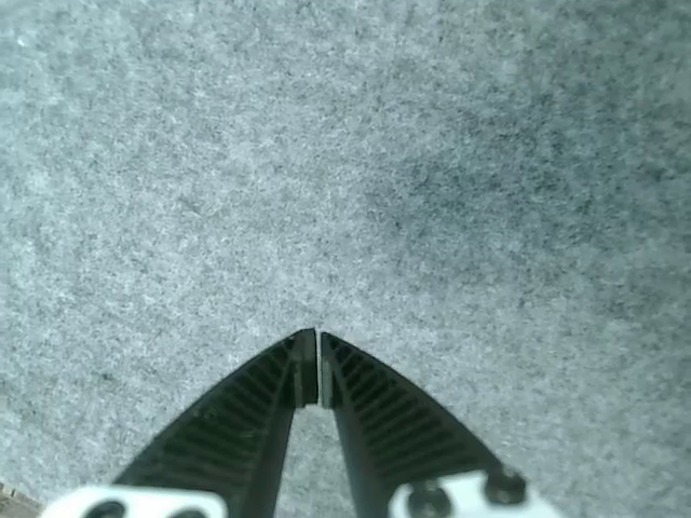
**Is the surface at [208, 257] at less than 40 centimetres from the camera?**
Yes

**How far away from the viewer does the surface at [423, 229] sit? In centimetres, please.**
Approximately 17.0 centimetres

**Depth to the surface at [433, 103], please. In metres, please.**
Approximately 0.158 metres

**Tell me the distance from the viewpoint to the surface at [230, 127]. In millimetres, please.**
Approximately 166 millimetres

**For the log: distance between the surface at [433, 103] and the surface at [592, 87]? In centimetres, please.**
Approximately 4.9 centimetres

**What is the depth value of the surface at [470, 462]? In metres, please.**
Approximately 0.084 metres

